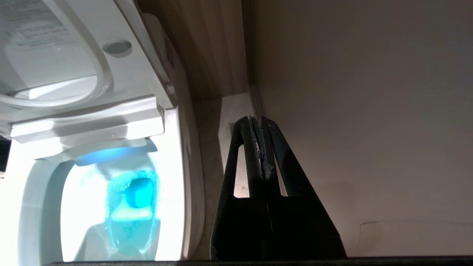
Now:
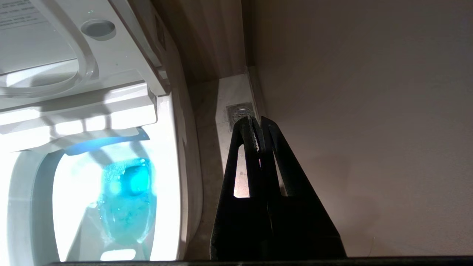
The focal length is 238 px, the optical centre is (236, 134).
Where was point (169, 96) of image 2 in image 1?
[176, 109]
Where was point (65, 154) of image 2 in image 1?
[75, 165]
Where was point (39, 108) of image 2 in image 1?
[56, 119]
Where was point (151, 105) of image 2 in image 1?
[159, 117]
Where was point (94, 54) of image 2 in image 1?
[111, 70]
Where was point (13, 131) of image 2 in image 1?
[31, 141]
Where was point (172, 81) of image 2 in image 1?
[179, 97]
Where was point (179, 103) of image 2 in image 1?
[184, 118]
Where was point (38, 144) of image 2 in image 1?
[52, 153]
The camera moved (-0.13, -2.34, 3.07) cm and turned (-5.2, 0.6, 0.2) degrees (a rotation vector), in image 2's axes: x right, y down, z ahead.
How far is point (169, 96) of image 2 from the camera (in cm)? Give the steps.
In image 1: (176, 109)
Lens distortion: small
With the camera's turn undone = (176, 109) rotated by (5.2, -0.6, -0.2) degrees = (172, 87)
Shift in y = 87 - 96 = -9 px, too small to triangulate
Depth ≈ 49.3 cm
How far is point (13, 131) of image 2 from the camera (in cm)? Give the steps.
In image 1: (31, 141)
Lens distortion: small
With the camera's turn undone = (31, 141) rotated by (5.2, -0.6, -0.2) degrees = (26, 120)
Shift in x = 26 - 13 = 13 px
Pixels from centre = 26 - 236 = -210 px
Depth = (focal length * move right - pixels from centre * move ahead) / shift = (238 * (-0.13) - (-210) * 3.07) / 13 = (-30.94 - (-644.7)) / 13 = 613.76 / 13 = 47.2 cm
